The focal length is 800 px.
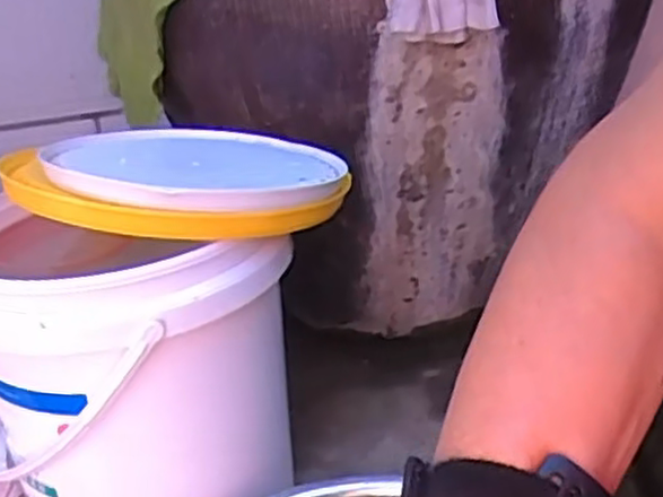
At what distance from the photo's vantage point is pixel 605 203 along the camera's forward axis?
0.301 m

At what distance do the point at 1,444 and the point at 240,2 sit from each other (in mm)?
456

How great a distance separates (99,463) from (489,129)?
499 mm

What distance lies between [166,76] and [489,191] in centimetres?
37.6

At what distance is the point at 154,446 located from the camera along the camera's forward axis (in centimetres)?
64.7

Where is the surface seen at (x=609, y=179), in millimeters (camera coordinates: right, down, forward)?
(103, -26, 303)

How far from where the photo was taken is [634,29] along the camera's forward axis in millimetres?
887

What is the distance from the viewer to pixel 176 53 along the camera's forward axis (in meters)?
0.834

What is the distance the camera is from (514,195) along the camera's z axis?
91.7 centimetres

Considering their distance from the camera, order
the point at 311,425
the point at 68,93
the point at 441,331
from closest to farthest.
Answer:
1. the point at 311,425
2. the point at 441,331
3. the point at 68,93

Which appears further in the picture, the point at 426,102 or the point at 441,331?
the point at 441,331

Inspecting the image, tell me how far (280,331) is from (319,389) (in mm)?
328

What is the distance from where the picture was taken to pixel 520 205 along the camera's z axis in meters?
0.934

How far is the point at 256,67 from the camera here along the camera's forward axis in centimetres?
79.4

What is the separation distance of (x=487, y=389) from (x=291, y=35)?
0.539 metres

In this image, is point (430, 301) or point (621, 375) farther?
point (430, 301)

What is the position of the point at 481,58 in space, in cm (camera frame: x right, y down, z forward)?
(14.4, -18.3, 77.6)

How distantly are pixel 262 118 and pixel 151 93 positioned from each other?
0.143 m

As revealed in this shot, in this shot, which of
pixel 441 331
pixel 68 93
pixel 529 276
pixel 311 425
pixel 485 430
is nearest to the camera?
pixel 485 430

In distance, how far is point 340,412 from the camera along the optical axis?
0.945m

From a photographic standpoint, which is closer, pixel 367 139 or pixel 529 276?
pixel 529 276

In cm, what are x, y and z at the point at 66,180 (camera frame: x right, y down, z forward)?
(-20.0, -5.1, 59.6)

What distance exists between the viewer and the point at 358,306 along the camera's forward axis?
1.034 m
